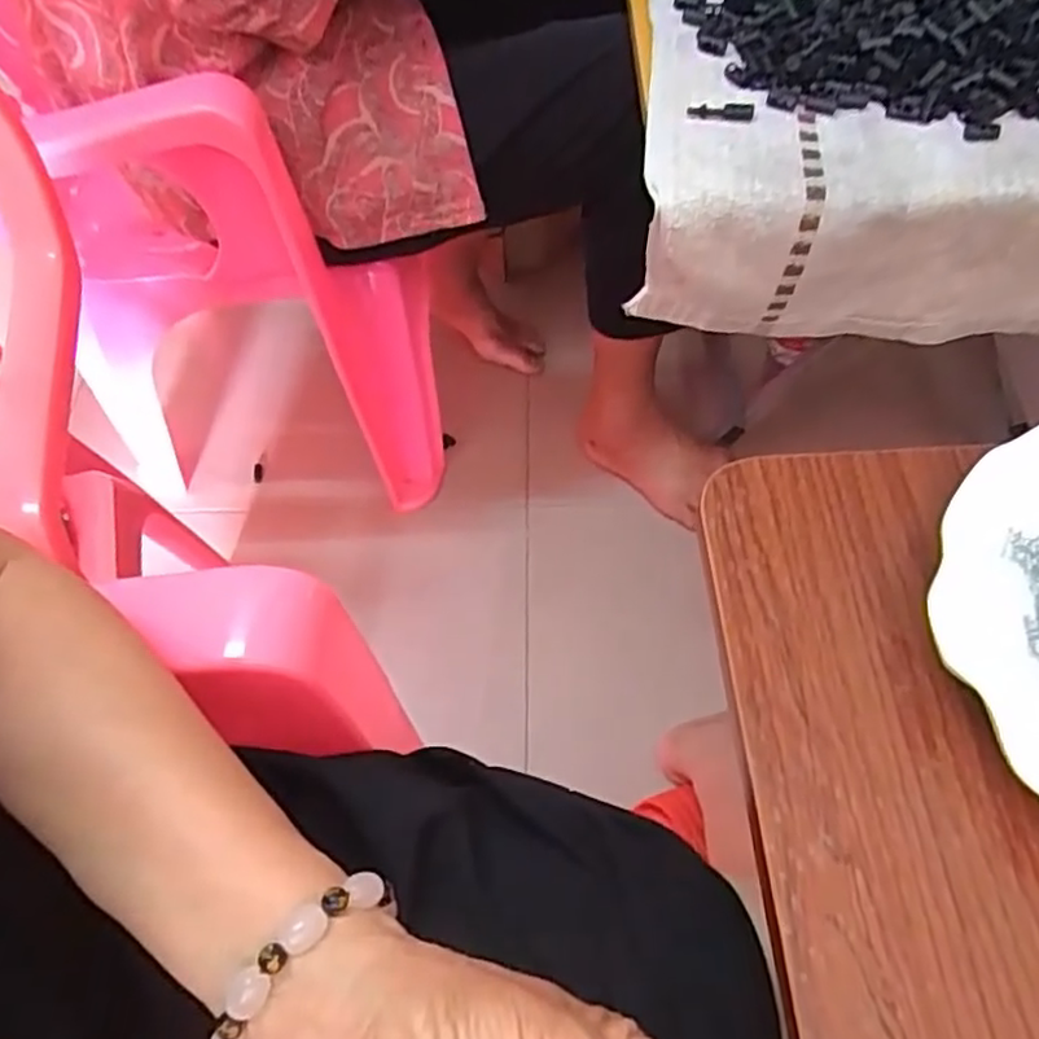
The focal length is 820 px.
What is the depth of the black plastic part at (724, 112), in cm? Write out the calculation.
Endpoints: (686, 112), (754, 112)
Real size ≈ 4.3 cm
Size in the image = 754 - 686 = 68 px
Depth = focal length × real size / size in the image = 820 × 4.3 / 68 = 51.9 cm
